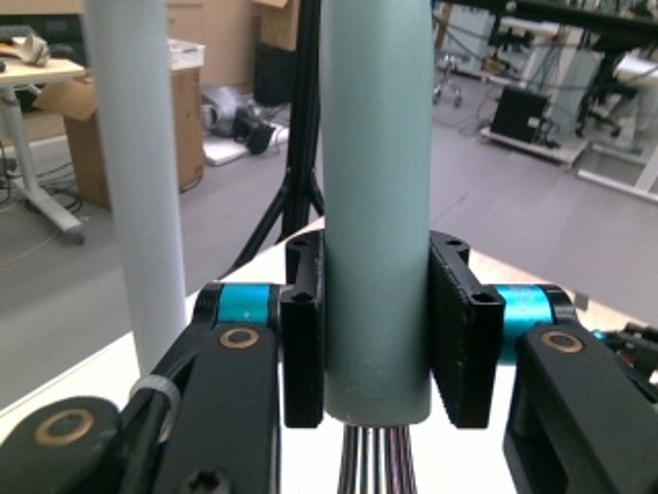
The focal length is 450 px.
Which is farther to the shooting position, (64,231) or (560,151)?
(560,151)

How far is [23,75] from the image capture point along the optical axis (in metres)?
1.271

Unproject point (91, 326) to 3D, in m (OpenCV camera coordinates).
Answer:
(-0.729, 0.243, 1.366)

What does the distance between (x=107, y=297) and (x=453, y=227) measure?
1.575 m

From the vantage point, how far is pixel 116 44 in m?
0.111

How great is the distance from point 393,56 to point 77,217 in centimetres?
205.6

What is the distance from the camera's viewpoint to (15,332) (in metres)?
1.307

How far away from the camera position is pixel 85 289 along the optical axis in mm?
1492

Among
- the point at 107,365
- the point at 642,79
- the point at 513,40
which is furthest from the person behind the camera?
the point at 513,40

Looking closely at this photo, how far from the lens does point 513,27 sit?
5170 millimetres

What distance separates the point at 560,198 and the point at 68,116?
263.0cm

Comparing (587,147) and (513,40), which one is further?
(513,40)

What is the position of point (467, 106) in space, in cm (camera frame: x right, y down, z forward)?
(134.1, -135.9, 429.6)

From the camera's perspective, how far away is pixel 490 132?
3.392 m

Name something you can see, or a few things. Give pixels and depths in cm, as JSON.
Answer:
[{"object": "teal handle", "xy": [377, 206], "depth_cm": 7.8}]

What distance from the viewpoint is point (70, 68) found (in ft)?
4.552

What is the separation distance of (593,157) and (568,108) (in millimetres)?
460

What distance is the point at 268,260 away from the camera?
727 millimetres
